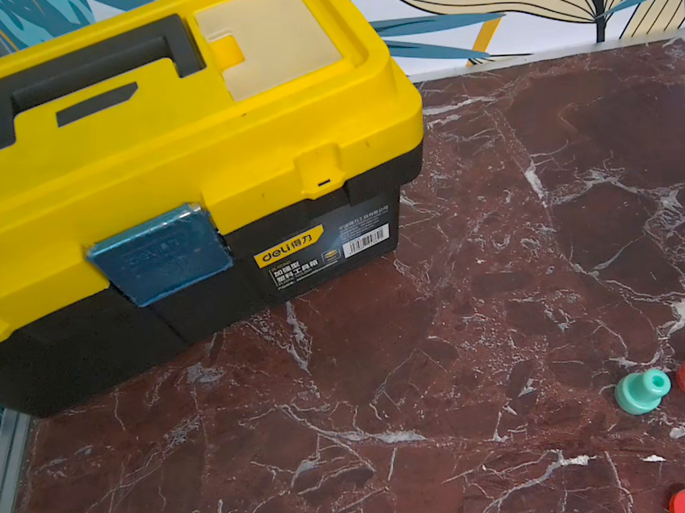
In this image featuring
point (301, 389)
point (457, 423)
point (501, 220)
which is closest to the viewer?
point (457, 423)

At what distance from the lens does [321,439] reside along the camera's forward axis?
0.331 metres

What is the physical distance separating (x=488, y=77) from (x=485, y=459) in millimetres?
393

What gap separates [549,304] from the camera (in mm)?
363

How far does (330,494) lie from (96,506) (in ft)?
0.571

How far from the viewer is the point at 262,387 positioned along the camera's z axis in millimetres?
358

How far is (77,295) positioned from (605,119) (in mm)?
496

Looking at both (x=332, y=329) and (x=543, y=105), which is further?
(x=543, y=105)

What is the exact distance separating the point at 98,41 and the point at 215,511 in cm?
31.3

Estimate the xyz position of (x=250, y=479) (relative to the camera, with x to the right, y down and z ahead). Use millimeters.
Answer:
(-67, 156, 323)

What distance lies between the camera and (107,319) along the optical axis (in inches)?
11.36

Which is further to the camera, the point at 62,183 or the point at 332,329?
the point at 332,329

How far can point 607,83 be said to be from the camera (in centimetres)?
48.8

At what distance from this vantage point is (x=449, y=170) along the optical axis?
45.2 cm

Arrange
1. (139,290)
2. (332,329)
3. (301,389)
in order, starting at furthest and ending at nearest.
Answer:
(332,329), (301,389), (139,290)

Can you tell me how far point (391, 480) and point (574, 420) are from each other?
142mm

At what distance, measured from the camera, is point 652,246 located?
1.245ft

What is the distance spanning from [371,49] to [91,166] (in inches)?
6.59

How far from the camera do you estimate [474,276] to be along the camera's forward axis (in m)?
0.386

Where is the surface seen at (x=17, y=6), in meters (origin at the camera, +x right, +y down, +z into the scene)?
(-0.309, -0.222, 0.459)

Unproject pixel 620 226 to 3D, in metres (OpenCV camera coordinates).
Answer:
(0.253, -0.025, 0.394)

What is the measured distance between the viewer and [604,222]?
39.8cm

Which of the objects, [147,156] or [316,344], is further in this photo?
[316,344]
